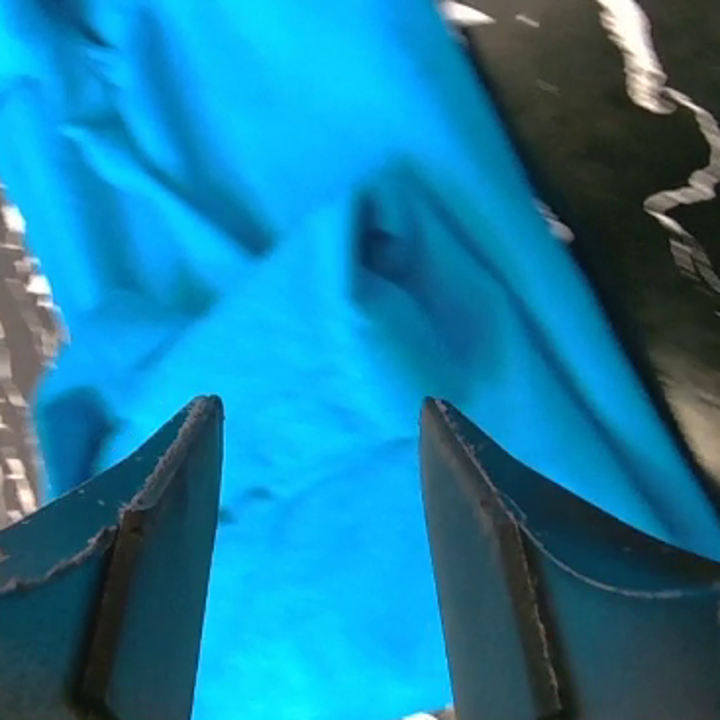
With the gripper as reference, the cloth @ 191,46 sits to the left.
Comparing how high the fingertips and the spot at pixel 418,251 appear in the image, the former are lower.
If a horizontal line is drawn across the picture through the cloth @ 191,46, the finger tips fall below it.
